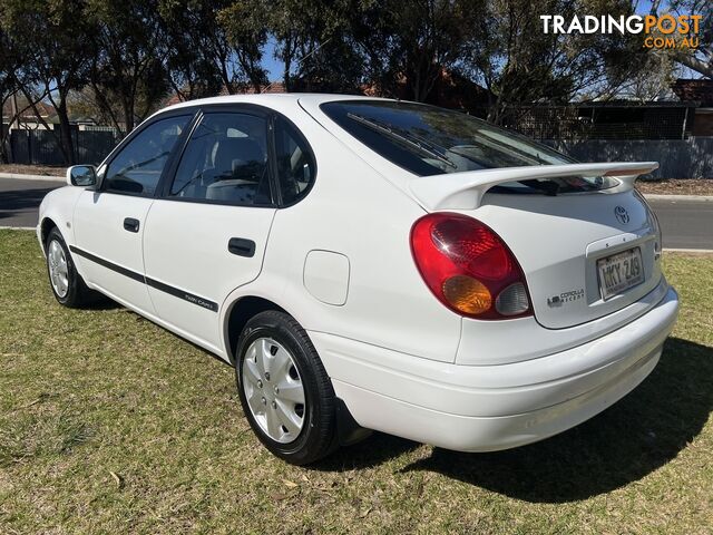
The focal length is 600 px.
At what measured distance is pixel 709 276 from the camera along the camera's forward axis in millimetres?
5906

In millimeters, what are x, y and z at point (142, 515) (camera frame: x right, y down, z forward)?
(-852, 985, 2381)

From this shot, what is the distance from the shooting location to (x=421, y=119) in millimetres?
3072

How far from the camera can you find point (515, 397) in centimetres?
203

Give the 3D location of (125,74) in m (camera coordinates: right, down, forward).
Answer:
(-9.45, -7.90, 24.50)

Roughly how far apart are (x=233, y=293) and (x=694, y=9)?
23213 millimetres

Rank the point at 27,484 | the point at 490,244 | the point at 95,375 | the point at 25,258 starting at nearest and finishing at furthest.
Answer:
the point at 490,244, the point at 27,484, the point at 95,375, the point at 25,258

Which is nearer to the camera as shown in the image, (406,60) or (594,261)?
(594,261)

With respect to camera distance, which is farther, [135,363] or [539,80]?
[539,80]

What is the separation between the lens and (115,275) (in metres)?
3.89

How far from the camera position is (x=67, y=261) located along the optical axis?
15.1 ft

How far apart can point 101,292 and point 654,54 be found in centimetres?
2006

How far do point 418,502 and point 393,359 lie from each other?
728mm

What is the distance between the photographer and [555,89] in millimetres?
21594

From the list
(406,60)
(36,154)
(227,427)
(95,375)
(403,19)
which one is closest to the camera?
(227,427)

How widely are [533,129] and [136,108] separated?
3119 cm

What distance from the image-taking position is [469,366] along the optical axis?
203cm

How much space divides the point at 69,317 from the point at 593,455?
12.6 ft

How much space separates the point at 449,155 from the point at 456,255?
668 millimetres

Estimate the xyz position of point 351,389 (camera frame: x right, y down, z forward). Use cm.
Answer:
(-2, 47, 232)

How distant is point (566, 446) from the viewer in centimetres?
289

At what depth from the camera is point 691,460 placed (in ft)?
9.09

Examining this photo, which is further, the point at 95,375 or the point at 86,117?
the point at 86,117
